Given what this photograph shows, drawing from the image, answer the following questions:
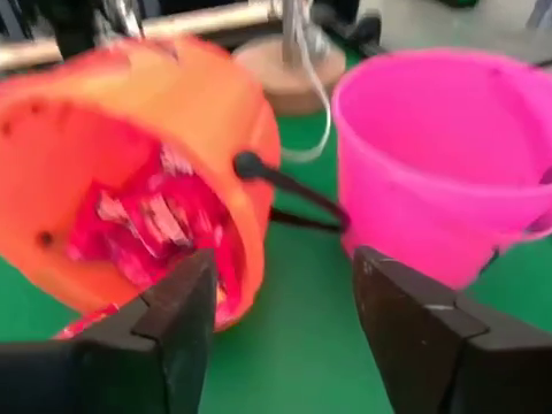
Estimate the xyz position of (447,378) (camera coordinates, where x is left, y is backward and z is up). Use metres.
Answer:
(-0.029, -0.066, -0.029)

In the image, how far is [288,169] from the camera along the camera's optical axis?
1.206 ft

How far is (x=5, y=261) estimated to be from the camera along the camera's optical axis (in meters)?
0.288

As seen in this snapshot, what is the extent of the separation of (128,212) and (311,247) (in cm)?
14.4

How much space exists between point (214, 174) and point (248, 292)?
71mm

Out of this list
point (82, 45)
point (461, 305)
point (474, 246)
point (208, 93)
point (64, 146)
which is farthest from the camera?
point (82, 45)

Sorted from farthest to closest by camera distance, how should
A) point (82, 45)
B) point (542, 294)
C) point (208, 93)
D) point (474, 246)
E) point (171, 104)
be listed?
point (82, 45) → point (542, 294) → point (474, 246) → point (208, 93) → point (171, 104)

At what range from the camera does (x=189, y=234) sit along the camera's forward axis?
0.850ft

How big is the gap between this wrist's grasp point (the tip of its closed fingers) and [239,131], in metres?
0.102

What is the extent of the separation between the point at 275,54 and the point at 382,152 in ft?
0.745

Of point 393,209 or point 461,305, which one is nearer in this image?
point 461,305

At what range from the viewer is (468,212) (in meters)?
0.191

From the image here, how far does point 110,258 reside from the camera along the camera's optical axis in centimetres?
26.7

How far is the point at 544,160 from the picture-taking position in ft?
0.781

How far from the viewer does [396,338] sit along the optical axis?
0.270 feet

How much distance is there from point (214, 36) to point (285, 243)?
0.397 m

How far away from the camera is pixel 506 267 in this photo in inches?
11.36

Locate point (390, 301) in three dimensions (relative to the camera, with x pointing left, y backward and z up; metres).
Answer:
(-0.025, -0.084, -0.021)

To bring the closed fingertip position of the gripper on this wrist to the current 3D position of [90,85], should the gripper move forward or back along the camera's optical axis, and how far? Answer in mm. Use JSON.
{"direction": "forward", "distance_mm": 48}

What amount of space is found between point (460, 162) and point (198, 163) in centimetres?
22.7

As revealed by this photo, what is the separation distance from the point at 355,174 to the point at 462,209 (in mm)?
59

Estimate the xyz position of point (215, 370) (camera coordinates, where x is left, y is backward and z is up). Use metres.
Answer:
(0.039, -0.235, -0.104)

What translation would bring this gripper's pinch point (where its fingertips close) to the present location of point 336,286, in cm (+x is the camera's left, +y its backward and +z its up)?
(-4.2, -16.8, -4.1)

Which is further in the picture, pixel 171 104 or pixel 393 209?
pixel 393 209

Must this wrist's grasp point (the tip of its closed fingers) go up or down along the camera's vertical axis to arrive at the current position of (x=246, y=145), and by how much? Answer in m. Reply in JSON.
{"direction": "up", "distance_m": 0.049}

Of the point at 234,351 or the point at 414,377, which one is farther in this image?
the point at 234,351

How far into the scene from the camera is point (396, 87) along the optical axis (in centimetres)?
28.3
